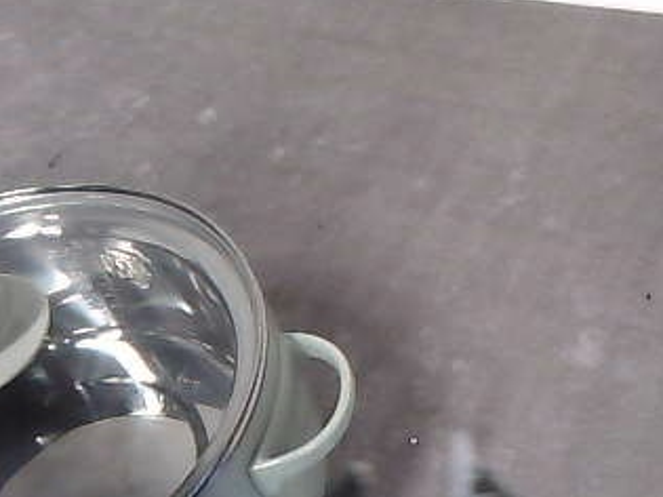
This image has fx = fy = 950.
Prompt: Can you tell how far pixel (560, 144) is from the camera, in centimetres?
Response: Approximately 66.1 centimetres.

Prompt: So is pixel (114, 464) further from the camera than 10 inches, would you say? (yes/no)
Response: yes

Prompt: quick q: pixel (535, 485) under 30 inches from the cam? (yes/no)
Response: yes

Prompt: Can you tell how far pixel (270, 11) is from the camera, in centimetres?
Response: Maybe 84.7 centimetres.

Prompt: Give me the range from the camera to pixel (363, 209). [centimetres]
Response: 65.3 centimetres from the camera.

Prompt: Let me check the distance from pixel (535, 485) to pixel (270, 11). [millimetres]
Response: The distance is about 514 millimetres.

